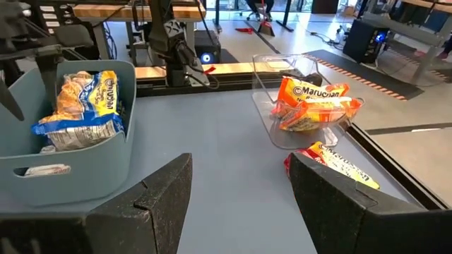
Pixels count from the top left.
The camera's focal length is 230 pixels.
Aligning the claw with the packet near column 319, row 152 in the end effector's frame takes 15.7 centimetres to the right and 13.2 centimetres down.
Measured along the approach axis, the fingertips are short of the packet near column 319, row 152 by 26.7 centimetres.
